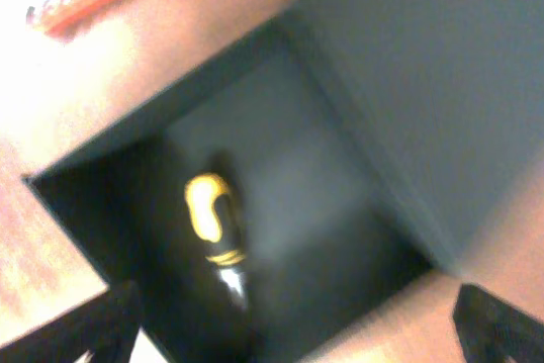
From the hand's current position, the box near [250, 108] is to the left.
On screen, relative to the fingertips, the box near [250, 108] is higher.
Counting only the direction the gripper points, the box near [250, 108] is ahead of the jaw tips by 191 millimetres.
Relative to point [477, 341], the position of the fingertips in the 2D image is higher.
